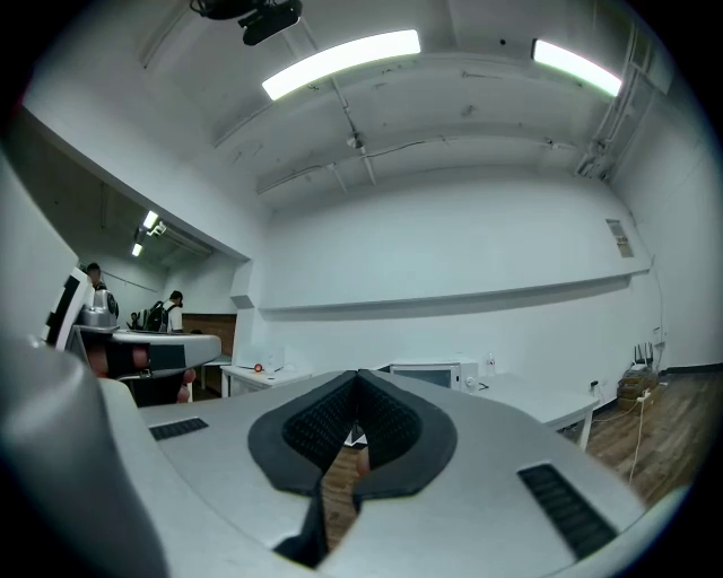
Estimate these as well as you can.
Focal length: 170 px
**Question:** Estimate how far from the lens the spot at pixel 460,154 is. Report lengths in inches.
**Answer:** It's roughly 59.6 inches from the lens.

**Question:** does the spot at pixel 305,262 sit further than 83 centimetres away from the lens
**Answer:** yes

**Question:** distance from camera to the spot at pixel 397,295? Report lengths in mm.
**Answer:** Roughly 1449 millimetres from the viewpoint.

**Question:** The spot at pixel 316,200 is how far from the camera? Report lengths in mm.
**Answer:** About 2194 millimetres.

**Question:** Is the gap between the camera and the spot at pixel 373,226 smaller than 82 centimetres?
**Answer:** no

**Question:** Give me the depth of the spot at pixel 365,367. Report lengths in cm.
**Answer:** 148.0 centimetres from the camera.

